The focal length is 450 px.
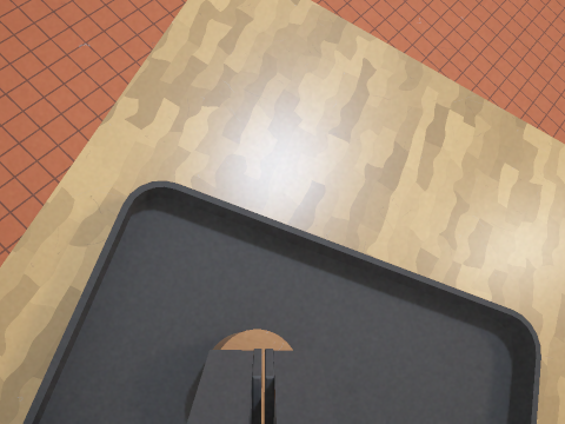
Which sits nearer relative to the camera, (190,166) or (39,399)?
(39,399)

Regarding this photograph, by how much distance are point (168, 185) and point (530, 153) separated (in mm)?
216

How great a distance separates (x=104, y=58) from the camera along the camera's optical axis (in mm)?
219

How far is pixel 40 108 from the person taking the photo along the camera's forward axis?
8.01 inches

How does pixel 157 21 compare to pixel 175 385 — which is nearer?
pixel 175 385

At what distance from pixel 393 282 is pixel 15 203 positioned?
0.176 meters

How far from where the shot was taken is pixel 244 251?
0.676 feet

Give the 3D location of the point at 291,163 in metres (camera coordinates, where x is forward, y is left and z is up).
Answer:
(0.230, -0.004, 0.025)

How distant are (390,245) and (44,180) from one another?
167 mm

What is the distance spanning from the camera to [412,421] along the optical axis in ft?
0.669

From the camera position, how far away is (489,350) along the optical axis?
0.738ft

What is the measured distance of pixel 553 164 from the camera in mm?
278

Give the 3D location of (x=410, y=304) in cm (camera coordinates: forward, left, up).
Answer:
(22.1, -6.2, -4.5)

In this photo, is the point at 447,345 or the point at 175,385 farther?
the point at 447,345

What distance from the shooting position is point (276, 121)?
0.769 feet

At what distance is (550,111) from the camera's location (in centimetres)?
29.1

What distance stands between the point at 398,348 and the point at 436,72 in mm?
165
